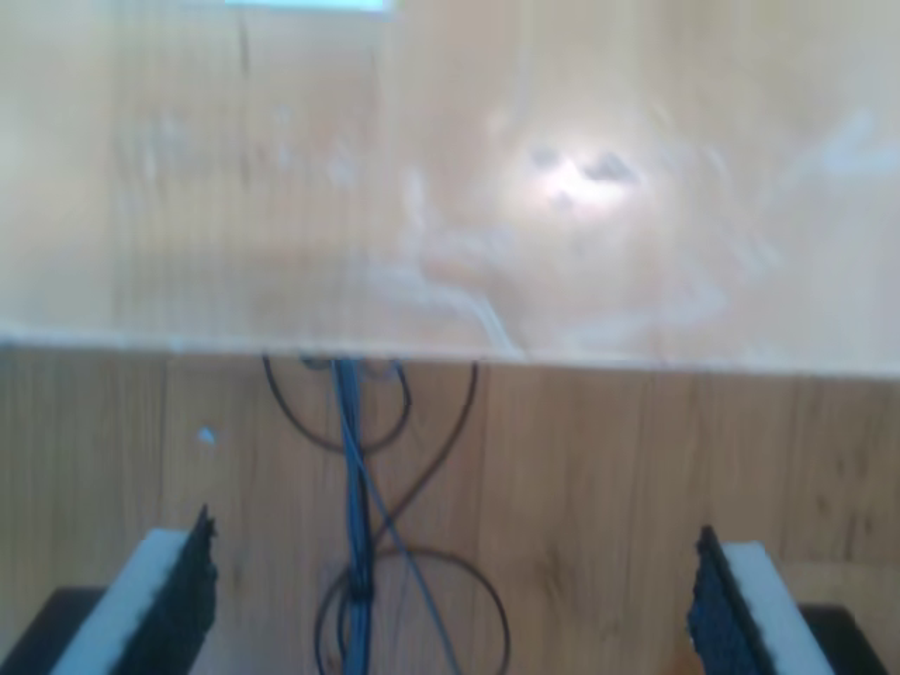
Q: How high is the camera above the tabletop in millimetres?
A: approximately 295 millimetres
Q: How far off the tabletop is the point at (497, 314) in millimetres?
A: approximately 0 millimetres
